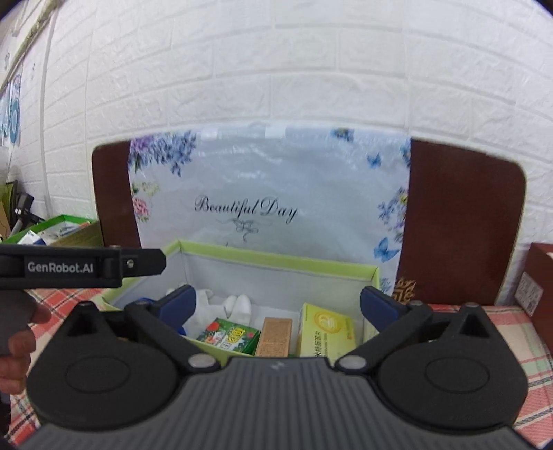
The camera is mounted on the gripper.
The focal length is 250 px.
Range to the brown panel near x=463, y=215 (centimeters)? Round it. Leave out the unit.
30
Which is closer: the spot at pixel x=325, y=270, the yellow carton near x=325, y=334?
yellow carton near x=325, y=334
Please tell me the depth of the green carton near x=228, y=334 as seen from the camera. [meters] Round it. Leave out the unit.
0.27
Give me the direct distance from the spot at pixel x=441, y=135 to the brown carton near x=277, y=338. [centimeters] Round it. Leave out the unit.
34
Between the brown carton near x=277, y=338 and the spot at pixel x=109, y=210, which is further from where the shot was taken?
spot at pixel x=109, y=210
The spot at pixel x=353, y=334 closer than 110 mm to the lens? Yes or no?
no
